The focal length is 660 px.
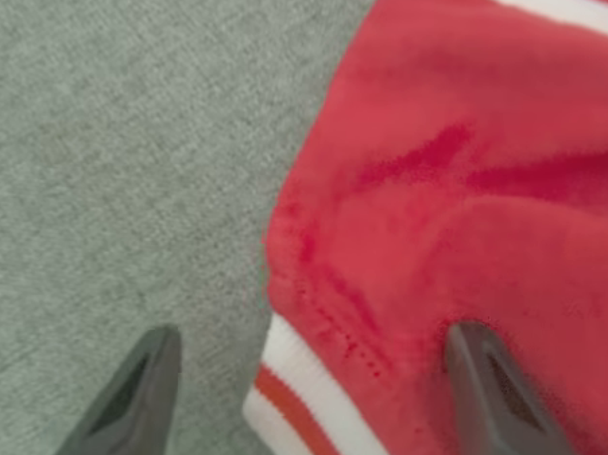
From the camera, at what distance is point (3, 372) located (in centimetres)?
11.5

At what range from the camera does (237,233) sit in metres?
0.122

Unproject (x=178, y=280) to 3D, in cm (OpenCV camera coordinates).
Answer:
(-2.3, 1.0, 12.0)

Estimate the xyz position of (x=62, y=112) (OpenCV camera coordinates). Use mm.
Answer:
(-49, -23, 137)

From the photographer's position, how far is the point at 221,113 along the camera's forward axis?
0.134 meters

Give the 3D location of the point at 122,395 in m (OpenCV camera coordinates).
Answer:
(-0.025, 0.023, 0.089)

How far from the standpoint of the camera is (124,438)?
0.082 metres

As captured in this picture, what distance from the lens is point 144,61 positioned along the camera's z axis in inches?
5.54

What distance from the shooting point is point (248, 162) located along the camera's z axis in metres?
0.129

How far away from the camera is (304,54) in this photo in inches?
5.44

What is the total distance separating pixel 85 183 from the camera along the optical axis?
13.0 centimetres

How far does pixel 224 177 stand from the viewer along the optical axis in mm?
128
